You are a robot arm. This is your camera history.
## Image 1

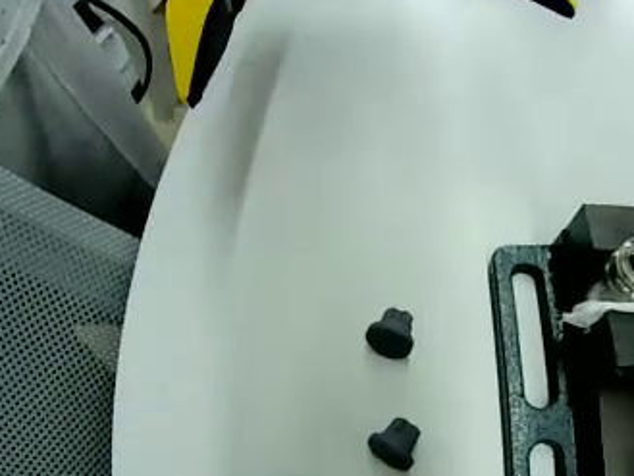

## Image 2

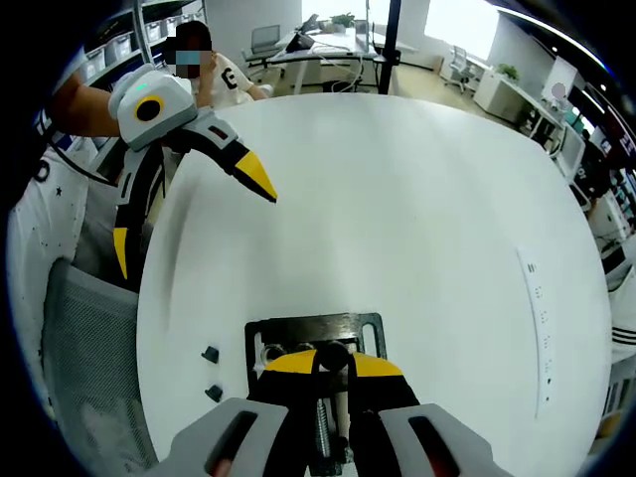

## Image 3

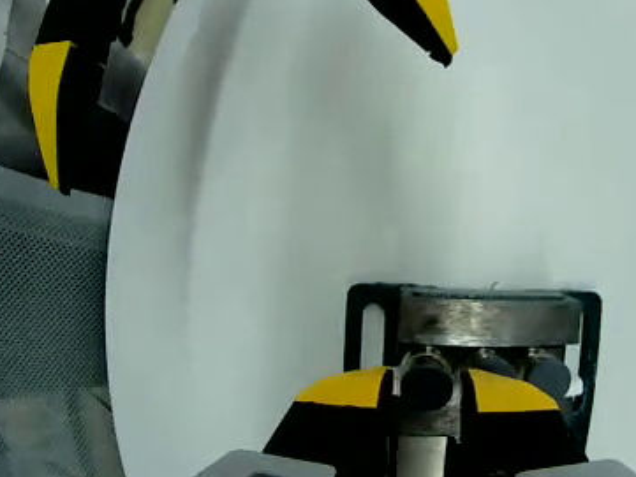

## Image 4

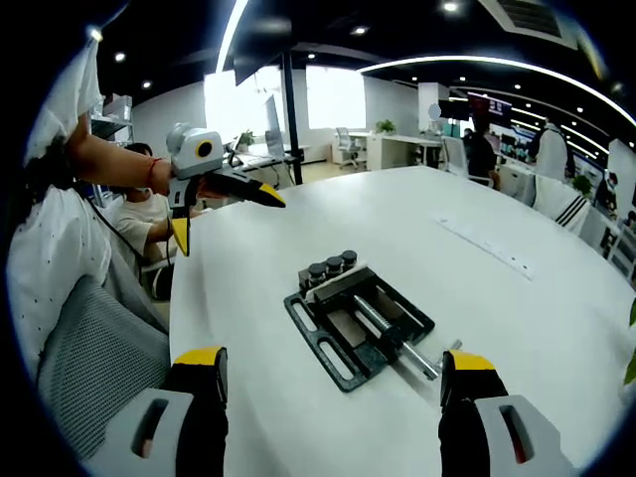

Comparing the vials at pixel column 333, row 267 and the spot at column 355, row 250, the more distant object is the spot at column 355, row 250.
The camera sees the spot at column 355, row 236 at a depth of 16 in.
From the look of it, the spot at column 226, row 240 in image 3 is 9 in from the camera.
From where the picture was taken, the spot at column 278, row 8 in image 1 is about 13 in away.
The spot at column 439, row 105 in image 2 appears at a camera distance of 17 in.
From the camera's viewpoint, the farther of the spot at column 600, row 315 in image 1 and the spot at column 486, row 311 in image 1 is the spot at column 486, row 311 in image 1.
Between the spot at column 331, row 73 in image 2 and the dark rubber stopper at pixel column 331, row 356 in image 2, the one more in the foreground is the dark rubber stopper at pixel column 331, row 356 in image 2.
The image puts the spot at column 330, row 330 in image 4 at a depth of 9 in.
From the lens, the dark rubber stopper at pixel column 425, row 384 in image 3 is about 5 in away.
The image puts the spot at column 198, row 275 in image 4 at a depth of 13 in.
